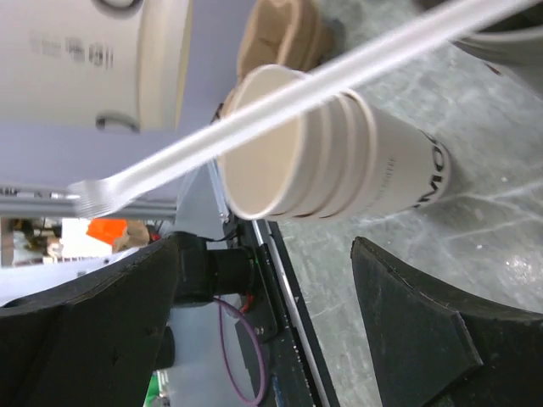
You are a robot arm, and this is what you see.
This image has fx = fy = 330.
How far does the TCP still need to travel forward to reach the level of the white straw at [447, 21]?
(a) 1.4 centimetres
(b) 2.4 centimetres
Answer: b
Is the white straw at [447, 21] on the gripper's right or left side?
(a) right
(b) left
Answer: a
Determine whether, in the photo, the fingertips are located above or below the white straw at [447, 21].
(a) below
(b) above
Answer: a
